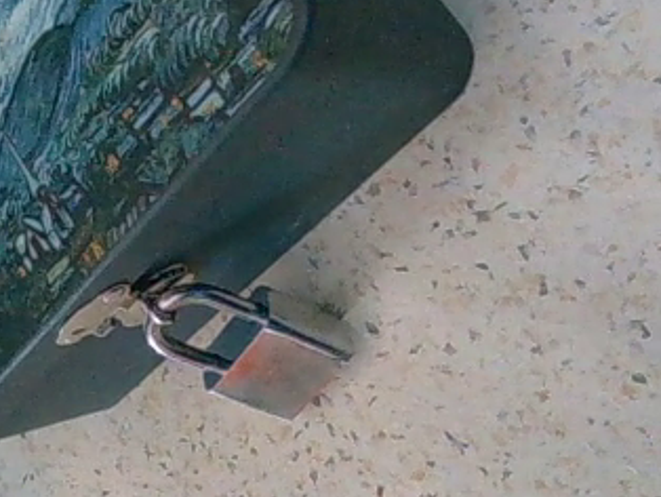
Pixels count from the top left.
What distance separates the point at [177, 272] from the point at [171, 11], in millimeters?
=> 63mm
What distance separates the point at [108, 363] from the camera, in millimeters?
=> 215mm
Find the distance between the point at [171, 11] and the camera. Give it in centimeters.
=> 15cm
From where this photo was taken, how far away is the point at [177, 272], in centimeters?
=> 19cm
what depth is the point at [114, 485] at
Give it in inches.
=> 10in
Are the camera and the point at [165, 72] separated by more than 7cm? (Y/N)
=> Y
